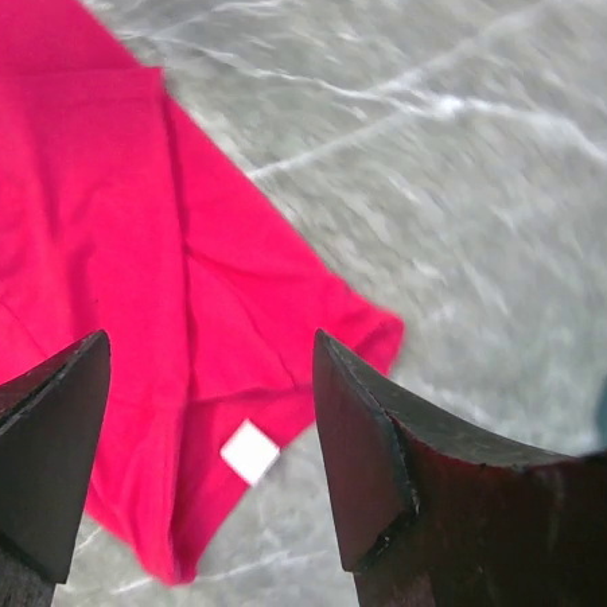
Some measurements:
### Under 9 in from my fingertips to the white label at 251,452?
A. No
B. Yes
B

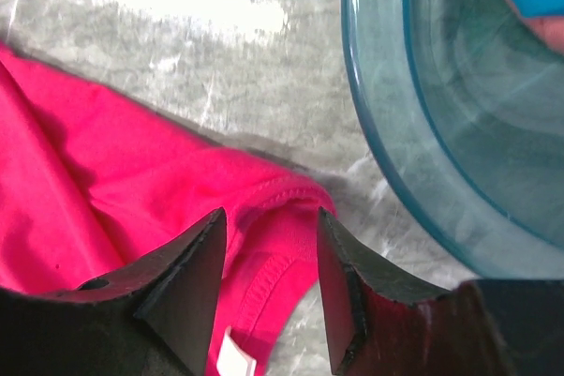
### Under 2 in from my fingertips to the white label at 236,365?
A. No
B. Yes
A

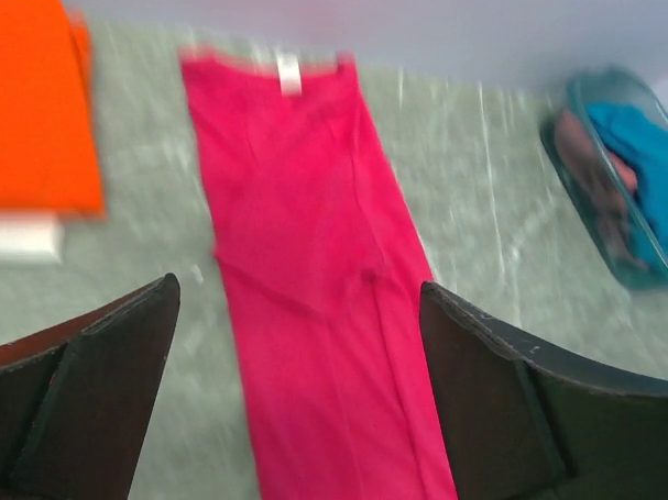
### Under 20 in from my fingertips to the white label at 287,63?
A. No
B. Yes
B

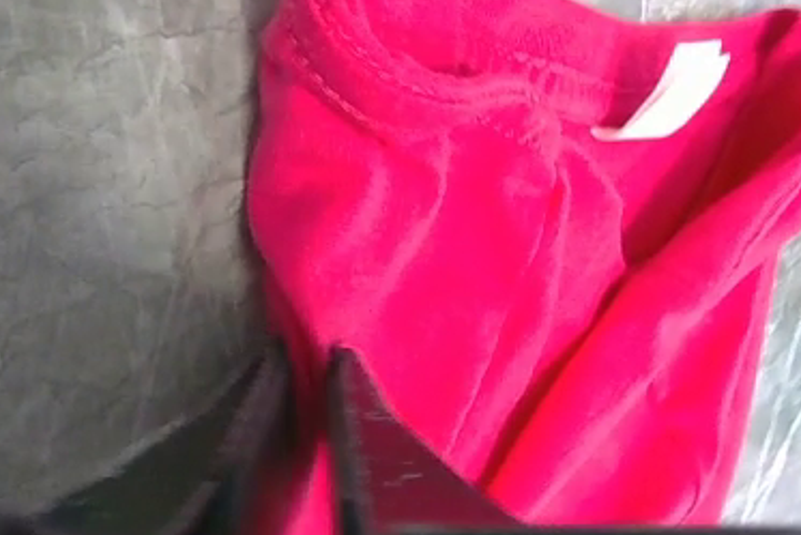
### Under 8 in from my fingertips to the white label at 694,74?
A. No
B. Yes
B

